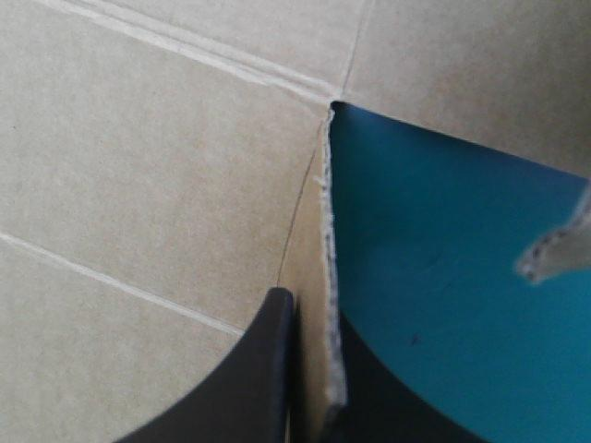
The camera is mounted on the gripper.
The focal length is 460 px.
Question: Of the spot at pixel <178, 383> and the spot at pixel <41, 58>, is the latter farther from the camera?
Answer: No.

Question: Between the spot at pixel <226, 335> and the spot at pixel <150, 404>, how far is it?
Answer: 0.057m.

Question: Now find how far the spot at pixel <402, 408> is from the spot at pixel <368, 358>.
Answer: 0.015m.

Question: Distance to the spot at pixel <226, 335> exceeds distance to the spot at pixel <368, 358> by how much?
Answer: 0.095m.

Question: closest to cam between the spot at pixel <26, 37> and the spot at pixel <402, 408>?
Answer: The spot at pixel <402, 408>.

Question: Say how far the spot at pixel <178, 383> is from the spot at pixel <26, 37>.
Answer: 0.143m.

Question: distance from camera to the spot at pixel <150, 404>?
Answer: 0.202m.

